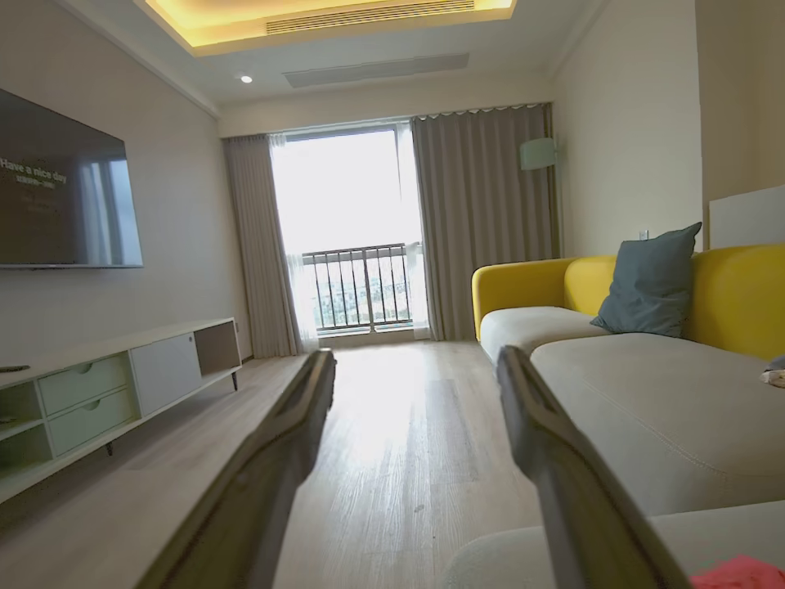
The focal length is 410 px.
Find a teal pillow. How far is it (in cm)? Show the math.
Location: (652, 287)
Endpoints: (614, 272), (693, 282)
Apparent size = √((693 − 614)² + (282 − 272)²) = 80 px
Physical size ≈ 30.5 cm
Depth = focal length × physical size ÷ apparent size = 410 × 30.5 ÷ 80 = 156.3 cm
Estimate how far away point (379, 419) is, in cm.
181.2
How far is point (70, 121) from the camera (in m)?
1.722
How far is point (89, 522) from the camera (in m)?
1.208
